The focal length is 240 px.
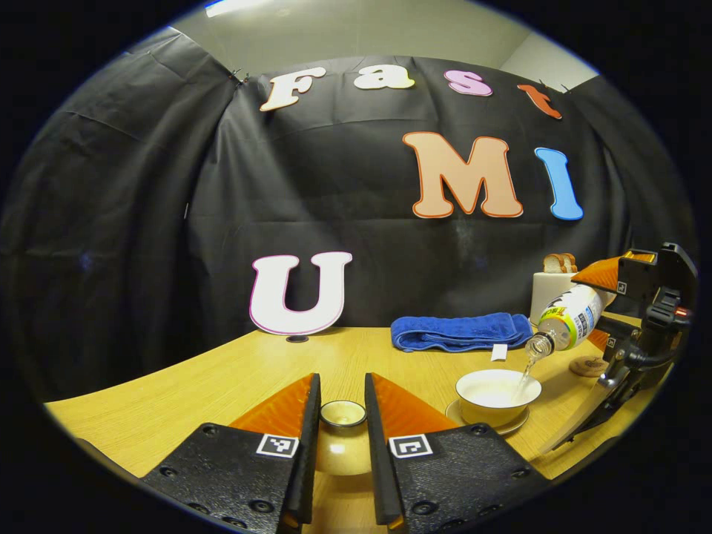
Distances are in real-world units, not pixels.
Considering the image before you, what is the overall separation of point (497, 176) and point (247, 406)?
87.7 centimetres

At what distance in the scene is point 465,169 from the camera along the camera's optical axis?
63.1 cm

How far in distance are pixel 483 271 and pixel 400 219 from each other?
31.1 centimetres

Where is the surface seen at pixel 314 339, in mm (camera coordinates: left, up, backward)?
(103, -204, -557)

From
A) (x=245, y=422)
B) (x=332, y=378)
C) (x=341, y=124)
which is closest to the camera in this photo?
(x=245, y=422)

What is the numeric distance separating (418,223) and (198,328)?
0.76 metres

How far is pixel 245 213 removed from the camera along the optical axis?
678mm

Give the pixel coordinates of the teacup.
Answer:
[497, 393]

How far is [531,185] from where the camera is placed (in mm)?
593

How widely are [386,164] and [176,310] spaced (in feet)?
2.64

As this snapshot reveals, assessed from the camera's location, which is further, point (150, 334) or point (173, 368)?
point (150, 334)

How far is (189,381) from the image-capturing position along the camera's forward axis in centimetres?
25.0

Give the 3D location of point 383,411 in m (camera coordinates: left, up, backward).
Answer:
(-0.014, -0.081, -0.097)

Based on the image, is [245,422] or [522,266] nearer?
[245,422]

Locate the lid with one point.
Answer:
[343,437]

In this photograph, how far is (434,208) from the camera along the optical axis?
2.156 feet

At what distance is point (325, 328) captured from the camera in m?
0.60

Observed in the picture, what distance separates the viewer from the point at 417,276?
0.69 metres

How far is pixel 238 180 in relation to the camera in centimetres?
66.2
